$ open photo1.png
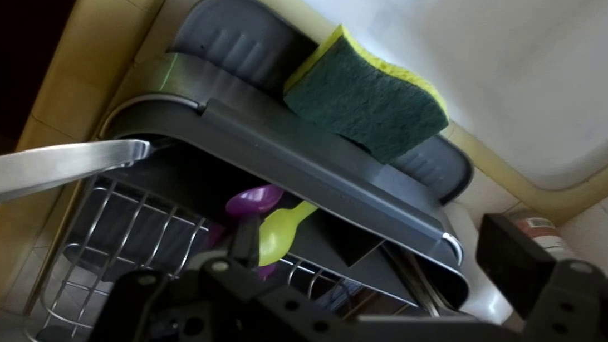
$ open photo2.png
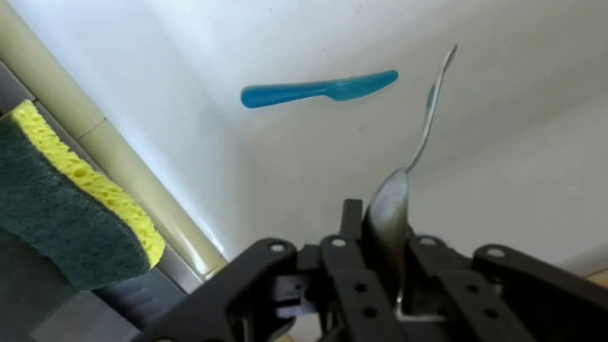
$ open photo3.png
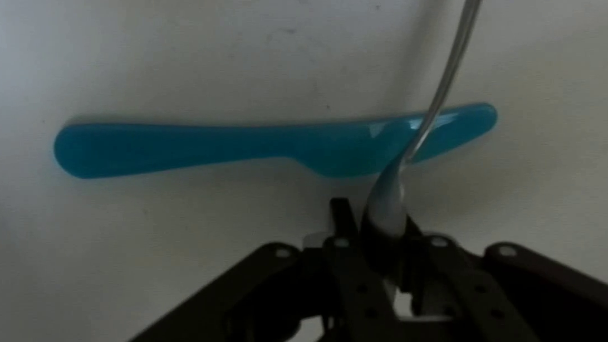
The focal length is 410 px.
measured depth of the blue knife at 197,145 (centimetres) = 16.4
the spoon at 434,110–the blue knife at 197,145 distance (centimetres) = 9.6
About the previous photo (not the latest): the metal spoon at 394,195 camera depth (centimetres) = 14.0
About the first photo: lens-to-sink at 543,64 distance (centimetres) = 57.6
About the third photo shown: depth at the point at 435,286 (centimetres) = 11.1
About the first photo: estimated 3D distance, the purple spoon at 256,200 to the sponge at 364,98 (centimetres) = 12.2
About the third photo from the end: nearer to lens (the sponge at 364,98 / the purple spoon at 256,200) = purple spoon
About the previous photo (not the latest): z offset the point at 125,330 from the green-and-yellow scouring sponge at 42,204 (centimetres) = 6.3
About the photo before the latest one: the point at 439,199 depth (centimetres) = 54.0
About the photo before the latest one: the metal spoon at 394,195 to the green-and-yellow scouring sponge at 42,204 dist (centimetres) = 19.9
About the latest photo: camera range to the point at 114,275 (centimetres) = 17.7
